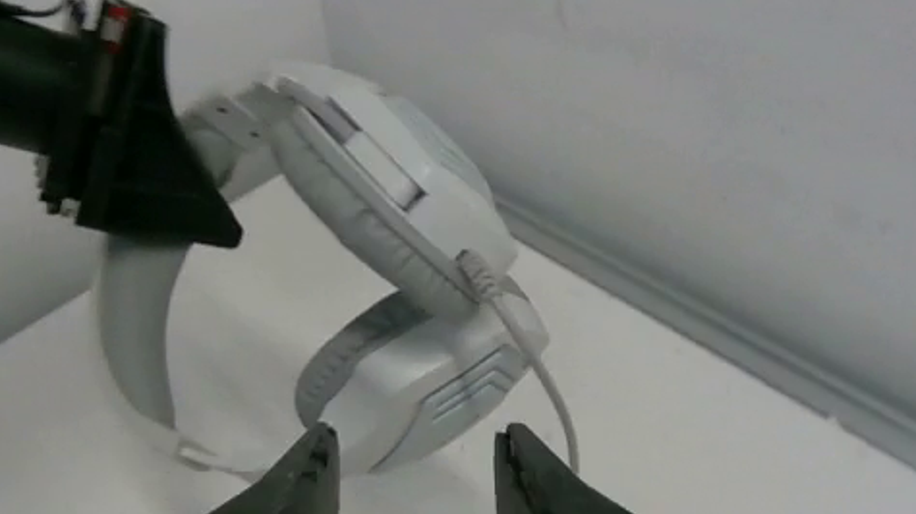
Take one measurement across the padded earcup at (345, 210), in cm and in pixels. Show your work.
Actual size ≈ 9.8 cm
Edges: (273, 138), (455, 320)
Size in the image = √((455 − 273)² + (320 − 138)²) = 257 px
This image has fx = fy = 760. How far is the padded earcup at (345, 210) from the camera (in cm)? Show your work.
Depth = focal length × actual size ÷ size in the image = 760 × 9.8 ÷ 257 = 29.0 cm
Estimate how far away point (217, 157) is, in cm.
36.6
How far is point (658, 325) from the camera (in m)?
0.670
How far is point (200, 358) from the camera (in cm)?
69.7
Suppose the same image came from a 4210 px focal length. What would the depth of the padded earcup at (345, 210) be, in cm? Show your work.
Depth = focal length × actual size ÷ size in the image = 4210 × 9.8 ÷ 257 = 160.5 cm
